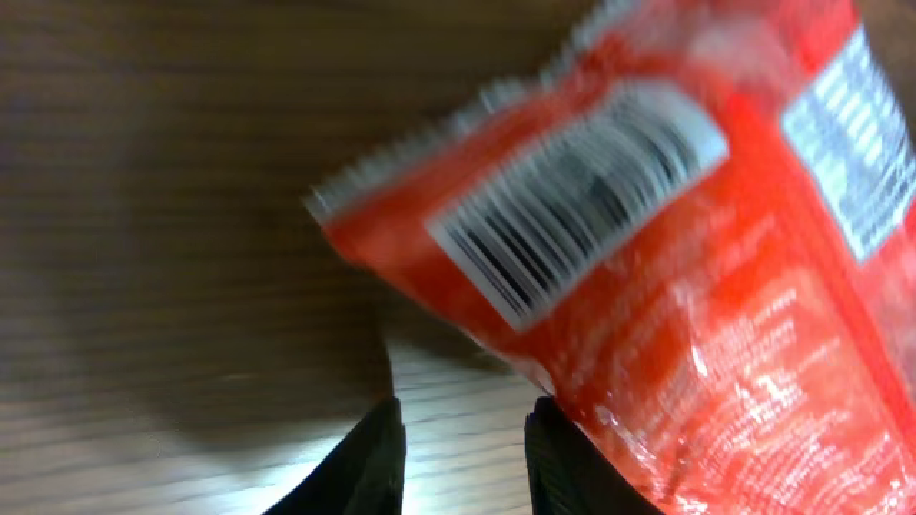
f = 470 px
### From this view, does the barcode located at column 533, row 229 appear wider than 0.05 m?
No.

### Which lateral direction should the red pouch be displaced in so that it is horizontally centred in the frame, the camera remaining stationary?
left

### From the red pouch located at column 647, row 221 to the barcode located at column 533, row 229: what is the 3D move in camera-relative left/right, up/down and forward/back? Give it in meters.
0.018 left; 0.001 down; 0.003 back

